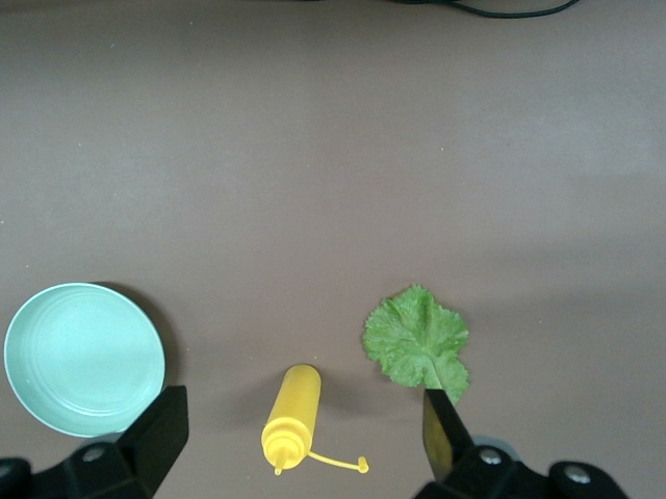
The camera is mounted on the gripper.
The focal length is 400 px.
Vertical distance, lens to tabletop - 19.2 in
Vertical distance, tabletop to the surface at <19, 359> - 0.7 in
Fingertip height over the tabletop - 13.1 in
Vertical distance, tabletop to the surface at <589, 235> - 0.0 in
